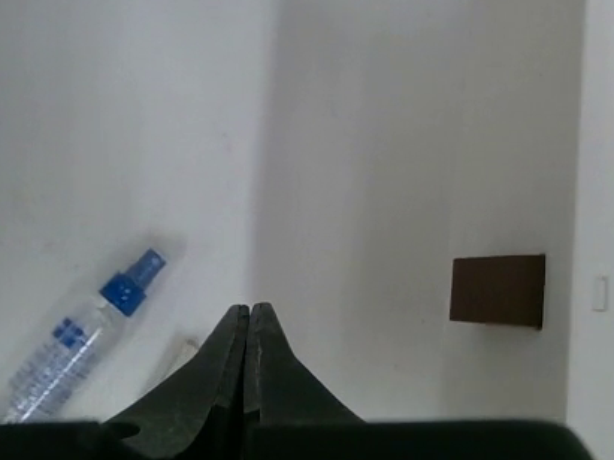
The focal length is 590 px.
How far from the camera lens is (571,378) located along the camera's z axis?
14.4cm

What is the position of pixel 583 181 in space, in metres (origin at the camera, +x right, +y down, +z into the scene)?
(0.069, -0.012, 0.151)

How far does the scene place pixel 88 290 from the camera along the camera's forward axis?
1.110ft

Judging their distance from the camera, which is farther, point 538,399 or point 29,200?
point 29,200

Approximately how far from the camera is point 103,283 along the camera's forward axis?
34.1 cm

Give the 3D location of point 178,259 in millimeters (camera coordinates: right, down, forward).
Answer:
(-78, 18, 352)

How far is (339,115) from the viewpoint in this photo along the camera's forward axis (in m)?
0.385

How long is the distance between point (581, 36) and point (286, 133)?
0.234 m

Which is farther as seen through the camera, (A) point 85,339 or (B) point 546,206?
(A) point 85,339

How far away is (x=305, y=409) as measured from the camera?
8.2 cm

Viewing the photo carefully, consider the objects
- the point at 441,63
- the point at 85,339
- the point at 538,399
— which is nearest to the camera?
the point at 538,399

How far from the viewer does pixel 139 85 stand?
0.358 meters

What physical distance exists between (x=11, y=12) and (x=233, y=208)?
179 millimetres

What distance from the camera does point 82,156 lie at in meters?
0.346

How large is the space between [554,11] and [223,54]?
240 millimetres

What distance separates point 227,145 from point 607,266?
25.8 centimetres

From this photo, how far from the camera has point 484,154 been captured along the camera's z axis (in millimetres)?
199

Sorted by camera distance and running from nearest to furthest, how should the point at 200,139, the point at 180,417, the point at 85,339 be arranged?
the point at 180,417 → the point at 85,339 → the point at 200,139

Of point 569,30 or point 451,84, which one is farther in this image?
point 451,84

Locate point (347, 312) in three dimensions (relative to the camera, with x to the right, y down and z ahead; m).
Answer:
(0.025, 0.052, 0.371)

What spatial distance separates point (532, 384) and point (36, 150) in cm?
30.0

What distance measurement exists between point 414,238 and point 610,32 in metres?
0.235

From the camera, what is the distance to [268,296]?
361 millimetres
